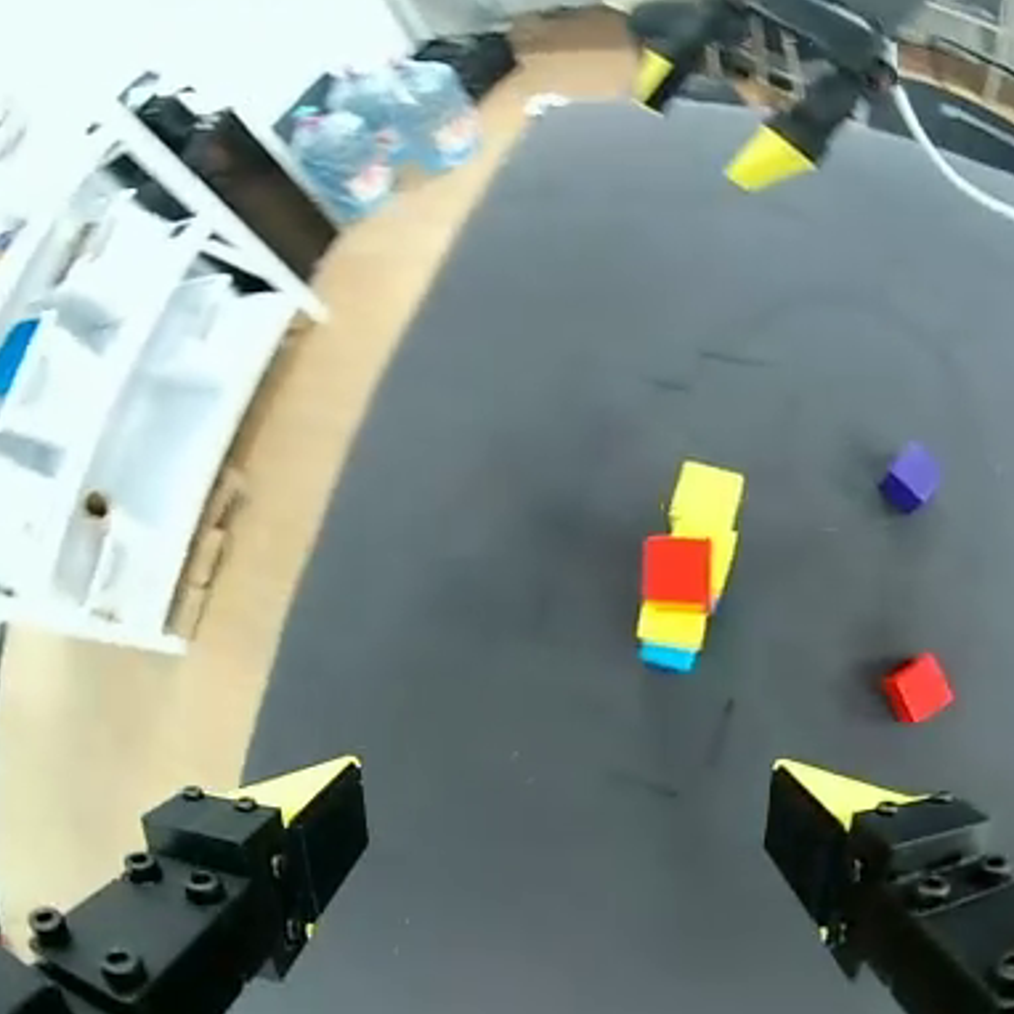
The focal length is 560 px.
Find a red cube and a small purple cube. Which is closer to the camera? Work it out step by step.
Red cube: at (675, 558), depth: about 24.6 cm
Small purple cube: at (911, 484), depth: about 30.0 cm
Depths: 24.6 < 30.0
Closer to the camera: red cube
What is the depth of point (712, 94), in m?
0.565
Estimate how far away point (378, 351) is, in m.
1.357
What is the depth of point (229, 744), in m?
1.211
